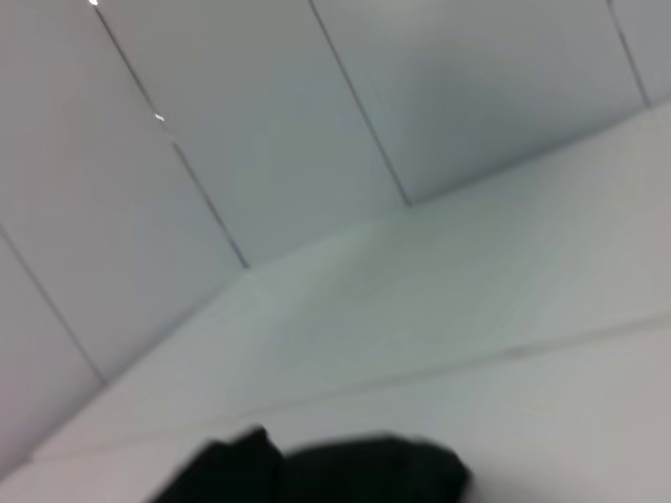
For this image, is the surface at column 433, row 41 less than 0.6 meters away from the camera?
no
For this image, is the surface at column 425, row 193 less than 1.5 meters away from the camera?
yes
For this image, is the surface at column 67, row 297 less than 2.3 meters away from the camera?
yes
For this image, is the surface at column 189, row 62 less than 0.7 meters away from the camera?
no
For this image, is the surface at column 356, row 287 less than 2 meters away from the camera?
yes
